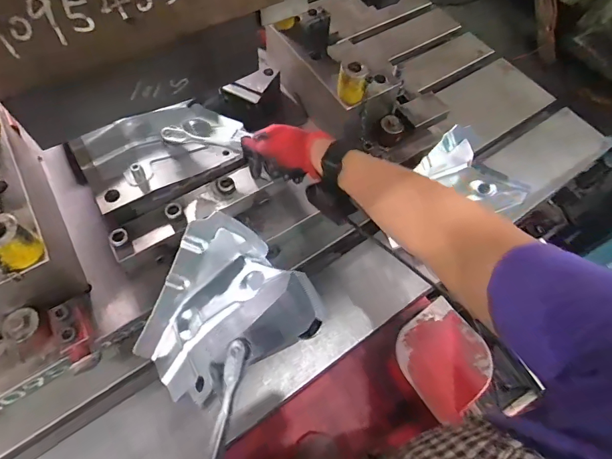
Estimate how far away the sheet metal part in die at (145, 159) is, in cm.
59.4
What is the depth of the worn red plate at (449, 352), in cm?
53.7
